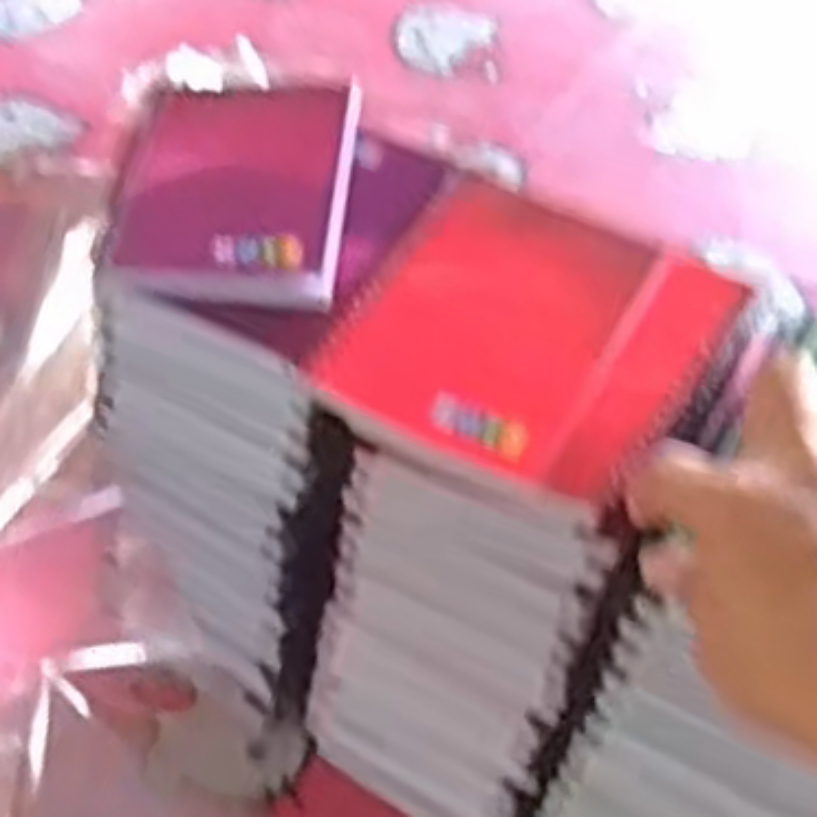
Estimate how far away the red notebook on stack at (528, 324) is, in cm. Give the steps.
Opposite edges: (366, 287), (693, 404)
Actual size ~ 11.5 cm
Size in pixels = sqrt((693 - 366)**2 + (404 - 287)**2) = 347 px
Focal length ~ 1550 px
Distance from the camera = focal length * actual size / size in pixels = 1550 * 11.5 / 347 = 51.4 cm
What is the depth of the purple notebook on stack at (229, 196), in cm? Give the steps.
Opposite edges: (110, 193), (350, 193)
Actual size ~ 8.6 cm
Size in pixels = 350 - 110 = 240 px
Distance from the camera = focal length * actual size / size in pixels = 1550 * 8.6 / 240 = 55.5 cm
